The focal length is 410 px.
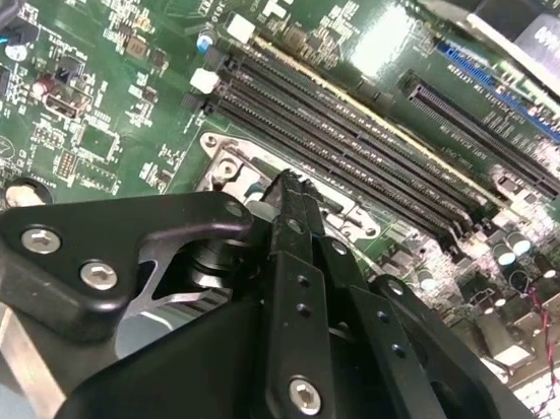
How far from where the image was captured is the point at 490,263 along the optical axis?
0.223 meters

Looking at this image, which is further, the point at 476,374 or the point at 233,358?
the point at 476,374

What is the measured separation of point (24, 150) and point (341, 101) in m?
0.152

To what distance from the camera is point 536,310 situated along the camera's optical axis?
0.221 meters

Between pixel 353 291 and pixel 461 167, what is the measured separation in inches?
4.81

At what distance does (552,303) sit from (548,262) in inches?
0.92

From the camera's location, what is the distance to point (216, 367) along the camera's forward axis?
6.8cm

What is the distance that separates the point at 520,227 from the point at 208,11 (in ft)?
0.593

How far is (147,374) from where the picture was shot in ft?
0.198

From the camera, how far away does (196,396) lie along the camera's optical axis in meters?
0.061

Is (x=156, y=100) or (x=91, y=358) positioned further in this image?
(x=156, y=100)

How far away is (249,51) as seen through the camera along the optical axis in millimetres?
160

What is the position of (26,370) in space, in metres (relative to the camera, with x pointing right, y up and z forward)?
(-0.043, -0.027, 0.065)

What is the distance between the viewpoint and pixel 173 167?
0.194 meters

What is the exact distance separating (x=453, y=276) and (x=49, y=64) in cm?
22.8

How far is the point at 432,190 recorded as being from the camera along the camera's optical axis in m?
0.193

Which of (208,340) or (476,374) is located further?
(476,374)

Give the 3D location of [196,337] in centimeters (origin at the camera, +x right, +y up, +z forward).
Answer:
(-1.5, -2.3, 7.2)

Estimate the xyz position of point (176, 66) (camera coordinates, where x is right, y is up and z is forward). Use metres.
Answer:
(-0.043, 0.060, 0.167)

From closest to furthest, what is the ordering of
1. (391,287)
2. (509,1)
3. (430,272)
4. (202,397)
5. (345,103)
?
(202,397), (509,1), (391,287), (345,103), (430,272)

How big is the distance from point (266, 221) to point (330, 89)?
76 millimetres

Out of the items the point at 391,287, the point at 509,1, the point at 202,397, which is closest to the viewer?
the point at 202,397

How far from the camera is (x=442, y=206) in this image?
0.653 ft
